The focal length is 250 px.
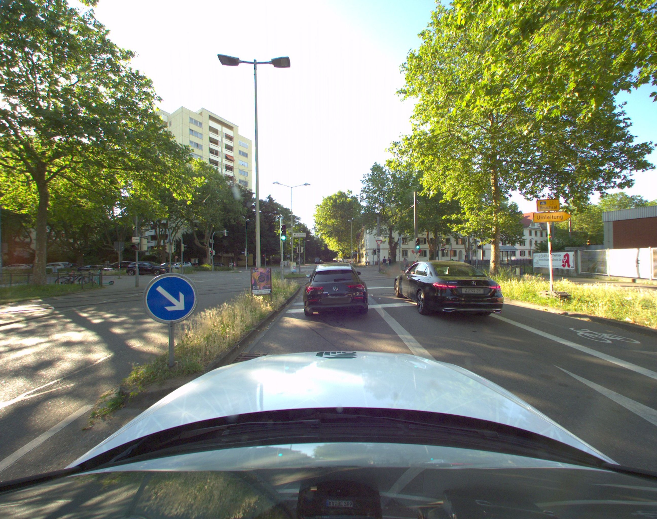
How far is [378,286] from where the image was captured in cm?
1359

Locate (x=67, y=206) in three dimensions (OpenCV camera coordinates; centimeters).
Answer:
(-1829, -351, 1689)

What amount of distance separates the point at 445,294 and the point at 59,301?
48.3 feet

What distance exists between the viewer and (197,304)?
345 cm

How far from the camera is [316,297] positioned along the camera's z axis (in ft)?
19.8

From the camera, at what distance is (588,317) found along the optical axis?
6.22 metres

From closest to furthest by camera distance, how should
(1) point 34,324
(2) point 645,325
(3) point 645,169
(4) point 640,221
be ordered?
1. (2) point 645,325
2. (1) point 34,324
3. (3) point 645,169
4. (4) point 640,221

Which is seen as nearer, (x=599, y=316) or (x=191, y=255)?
(x=599, y=316)

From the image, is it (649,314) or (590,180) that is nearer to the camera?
(649,314)

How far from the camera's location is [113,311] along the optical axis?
26.8 ft

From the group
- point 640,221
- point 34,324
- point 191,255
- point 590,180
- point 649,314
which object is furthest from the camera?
point 191,255

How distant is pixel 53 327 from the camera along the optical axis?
616 cm

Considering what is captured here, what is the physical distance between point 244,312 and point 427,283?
4517 mm

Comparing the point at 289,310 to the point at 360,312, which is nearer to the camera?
the point at 360,312

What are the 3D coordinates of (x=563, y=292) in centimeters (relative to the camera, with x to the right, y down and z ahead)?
(755, 110, 806)

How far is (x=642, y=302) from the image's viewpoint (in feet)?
22.4

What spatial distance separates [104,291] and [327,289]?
14.9 meters

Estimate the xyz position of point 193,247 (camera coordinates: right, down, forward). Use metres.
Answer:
(-29.55, -2.15, 51.83)

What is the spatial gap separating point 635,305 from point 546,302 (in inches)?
69.8

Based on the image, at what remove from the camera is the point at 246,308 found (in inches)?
267

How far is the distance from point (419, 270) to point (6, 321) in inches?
461

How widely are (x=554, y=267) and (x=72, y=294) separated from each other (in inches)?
1256

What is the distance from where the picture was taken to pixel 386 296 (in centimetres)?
977
